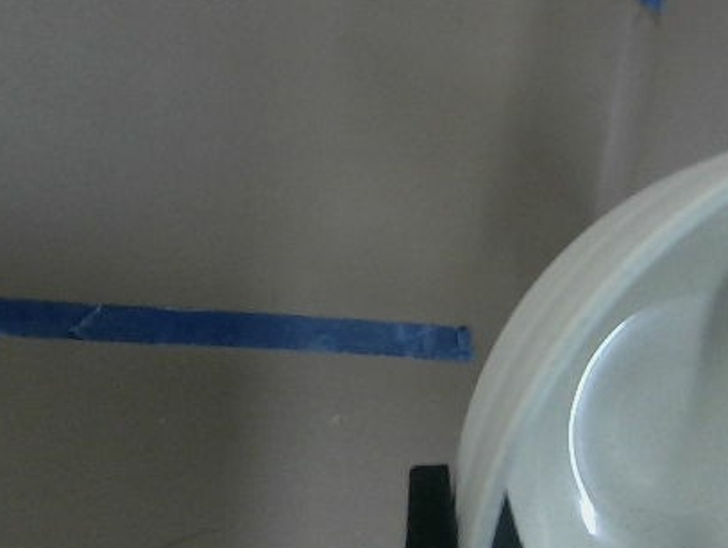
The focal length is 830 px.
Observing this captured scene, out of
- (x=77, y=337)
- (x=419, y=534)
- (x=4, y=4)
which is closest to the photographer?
(x=419, y=534)

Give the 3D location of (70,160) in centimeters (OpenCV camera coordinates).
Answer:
(-7.3, -2.8, 20.6)

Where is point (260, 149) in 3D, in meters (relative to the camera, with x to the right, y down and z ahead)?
(-0.027, -0.032, 0.212)

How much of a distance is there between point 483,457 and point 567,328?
0.092 feet

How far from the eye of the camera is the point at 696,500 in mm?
202

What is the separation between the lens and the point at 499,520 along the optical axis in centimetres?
13.7

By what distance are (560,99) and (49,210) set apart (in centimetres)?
13.5

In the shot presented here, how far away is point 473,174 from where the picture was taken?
220mm

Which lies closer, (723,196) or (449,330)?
(723,196)

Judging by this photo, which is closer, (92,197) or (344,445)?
(92,197)

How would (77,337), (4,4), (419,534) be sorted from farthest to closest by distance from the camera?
(77,337), (4,4), (419,534)

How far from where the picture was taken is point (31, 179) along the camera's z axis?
0.676 ft

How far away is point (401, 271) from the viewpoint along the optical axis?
8.82 inches

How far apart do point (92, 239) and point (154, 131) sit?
0.104ft

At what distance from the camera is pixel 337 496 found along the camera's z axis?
0.778 feet

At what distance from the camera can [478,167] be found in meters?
0.220

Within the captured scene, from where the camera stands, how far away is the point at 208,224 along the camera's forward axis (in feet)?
0.703

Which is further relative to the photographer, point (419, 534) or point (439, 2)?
point (439, 2)

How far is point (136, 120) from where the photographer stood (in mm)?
206

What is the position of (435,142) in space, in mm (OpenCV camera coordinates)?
(19, -35, 217)

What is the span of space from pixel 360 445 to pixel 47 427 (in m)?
0.083

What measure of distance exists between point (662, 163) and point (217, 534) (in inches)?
6.30

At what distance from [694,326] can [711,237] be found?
0.95 inches
